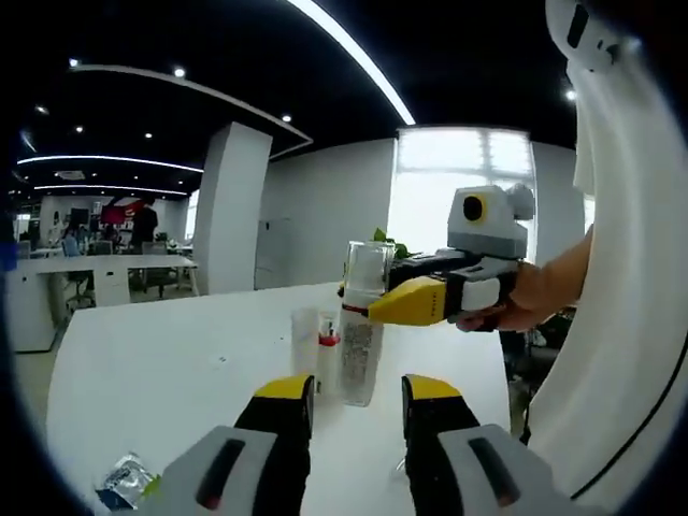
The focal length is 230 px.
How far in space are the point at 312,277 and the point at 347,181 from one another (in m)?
1.45

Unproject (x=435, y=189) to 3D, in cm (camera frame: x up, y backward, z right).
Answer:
(97.4, -241.9, 95.8)

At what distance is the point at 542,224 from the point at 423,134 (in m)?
1.82

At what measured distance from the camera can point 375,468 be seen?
21.5cm

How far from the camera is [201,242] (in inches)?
92.52

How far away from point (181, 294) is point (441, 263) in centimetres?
361.2

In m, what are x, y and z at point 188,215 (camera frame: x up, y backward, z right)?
(1.424, -4.416, -4.109)

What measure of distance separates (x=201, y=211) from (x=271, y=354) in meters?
2.74

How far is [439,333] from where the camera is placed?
30.96 inches

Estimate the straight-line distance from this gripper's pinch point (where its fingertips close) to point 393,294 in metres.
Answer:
0.05

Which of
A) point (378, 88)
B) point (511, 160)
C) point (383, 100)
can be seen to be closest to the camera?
point (378, 88)

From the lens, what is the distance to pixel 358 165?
2.84m

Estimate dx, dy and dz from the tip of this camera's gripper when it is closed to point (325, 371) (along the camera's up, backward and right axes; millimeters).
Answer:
(-114, -228, -46)

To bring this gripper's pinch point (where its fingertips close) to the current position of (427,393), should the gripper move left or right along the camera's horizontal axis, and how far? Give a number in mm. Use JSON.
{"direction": "right", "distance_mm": 35}

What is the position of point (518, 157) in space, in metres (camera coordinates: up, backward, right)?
(1.353, -1.885, 1.930)

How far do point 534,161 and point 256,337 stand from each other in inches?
119.86

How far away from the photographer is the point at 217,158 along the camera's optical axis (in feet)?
7.24

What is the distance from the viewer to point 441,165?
2.37 metres

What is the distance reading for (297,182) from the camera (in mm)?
3343

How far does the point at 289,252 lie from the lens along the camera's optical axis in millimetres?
3415

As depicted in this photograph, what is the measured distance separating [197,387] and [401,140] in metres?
3.14

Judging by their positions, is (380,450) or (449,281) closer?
(449,281)

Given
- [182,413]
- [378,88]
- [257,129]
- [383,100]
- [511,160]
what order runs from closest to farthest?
[182,413] → [378,88] → [511,160] → [383,100] → [257,129]

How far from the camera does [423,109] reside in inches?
86.06

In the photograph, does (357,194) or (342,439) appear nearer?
(342,439)

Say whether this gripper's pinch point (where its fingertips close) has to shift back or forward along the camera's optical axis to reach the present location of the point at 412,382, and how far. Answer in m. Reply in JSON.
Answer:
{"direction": "back", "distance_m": 0.025}

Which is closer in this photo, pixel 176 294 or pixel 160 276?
pixel 160 276
